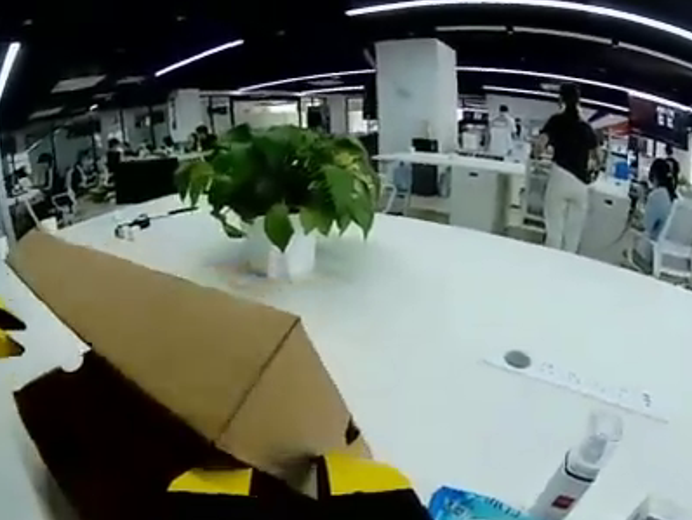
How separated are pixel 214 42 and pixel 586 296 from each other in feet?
19.25

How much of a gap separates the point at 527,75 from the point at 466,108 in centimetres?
133.1

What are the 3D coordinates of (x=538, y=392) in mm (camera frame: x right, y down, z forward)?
(240, 151, 382)

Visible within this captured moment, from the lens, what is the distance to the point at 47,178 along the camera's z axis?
4.33 m

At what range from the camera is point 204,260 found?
31.03 inches

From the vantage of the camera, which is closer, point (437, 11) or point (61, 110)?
point (437, 11)

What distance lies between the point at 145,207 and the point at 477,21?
4968 mm

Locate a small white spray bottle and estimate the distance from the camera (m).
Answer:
[571, 466], 0.189 m

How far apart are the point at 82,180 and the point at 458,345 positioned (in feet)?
19.25

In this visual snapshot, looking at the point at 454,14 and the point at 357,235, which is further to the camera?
the point at 454,14

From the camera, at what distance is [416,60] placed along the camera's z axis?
4940 millimetres

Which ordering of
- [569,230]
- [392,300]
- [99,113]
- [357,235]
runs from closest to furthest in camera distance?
[392,300] → [357,235] → [569,230] → [99,113]

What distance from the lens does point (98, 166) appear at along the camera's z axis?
189.61 inches

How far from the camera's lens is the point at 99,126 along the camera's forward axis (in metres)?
4.99

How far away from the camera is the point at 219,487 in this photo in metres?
0.07

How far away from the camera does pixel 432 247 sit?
859mm

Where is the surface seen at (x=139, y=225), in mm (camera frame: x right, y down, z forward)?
(-673, -129, 1073)

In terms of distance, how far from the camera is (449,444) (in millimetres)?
317
